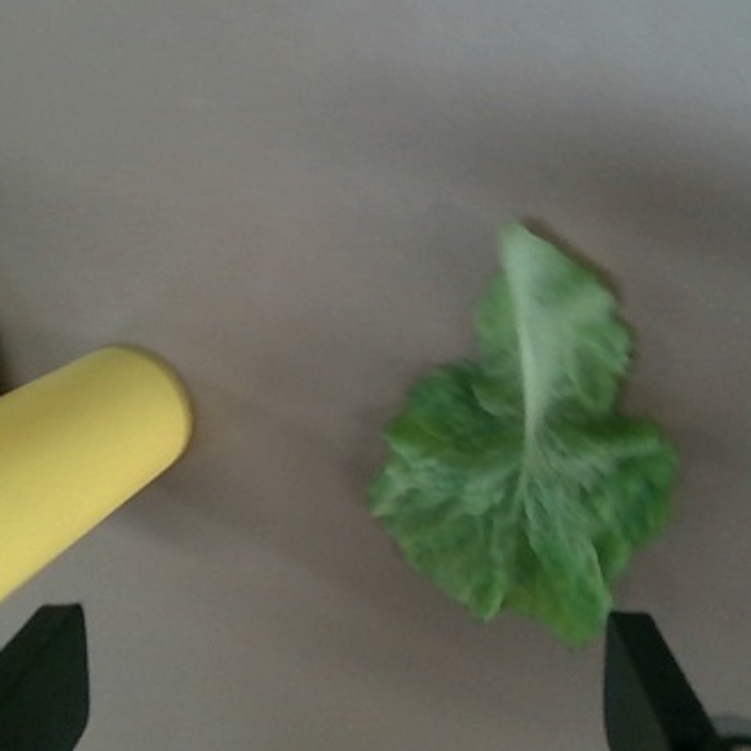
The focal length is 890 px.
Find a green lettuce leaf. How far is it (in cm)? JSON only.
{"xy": [521, 489], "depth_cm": 34.5}
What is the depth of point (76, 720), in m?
0.148
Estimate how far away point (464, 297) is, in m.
0.349
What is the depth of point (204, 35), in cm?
35.0
